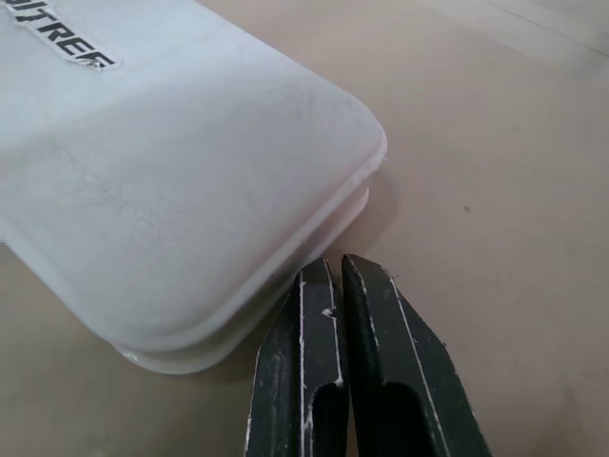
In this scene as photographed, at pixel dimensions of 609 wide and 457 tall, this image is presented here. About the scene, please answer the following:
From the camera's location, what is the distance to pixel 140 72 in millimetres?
110

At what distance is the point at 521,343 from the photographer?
9.3 cm

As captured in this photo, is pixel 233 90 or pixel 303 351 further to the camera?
pixel 233 90

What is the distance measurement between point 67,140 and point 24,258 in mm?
33

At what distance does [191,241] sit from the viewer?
3.08 inches

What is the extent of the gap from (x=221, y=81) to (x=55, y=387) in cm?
8.9

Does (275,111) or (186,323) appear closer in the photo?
(186,323)

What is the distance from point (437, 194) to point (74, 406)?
11.3 centimetres

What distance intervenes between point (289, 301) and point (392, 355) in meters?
0.022

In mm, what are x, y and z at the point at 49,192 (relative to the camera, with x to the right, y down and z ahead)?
(-56, -8, 84)

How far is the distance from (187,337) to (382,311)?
0.118 ft

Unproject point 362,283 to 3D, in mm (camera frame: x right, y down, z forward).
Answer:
(13, 11, 77)

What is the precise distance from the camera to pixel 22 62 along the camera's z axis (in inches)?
4.22

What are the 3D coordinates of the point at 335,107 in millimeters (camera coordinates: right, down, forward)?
(10, -34, 107)

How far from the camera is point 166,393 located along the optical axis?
0.275 feet

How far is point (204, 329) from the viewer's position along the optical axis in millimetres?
70

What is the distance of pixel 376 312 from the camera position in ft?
0.226

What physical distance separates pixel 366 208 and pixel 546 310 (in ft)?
0.182

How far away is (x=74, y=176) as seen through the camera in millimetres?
87

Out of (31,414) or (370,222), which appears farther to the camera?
(370,222)

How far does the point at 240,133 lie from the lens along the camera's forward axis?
98 millimetres
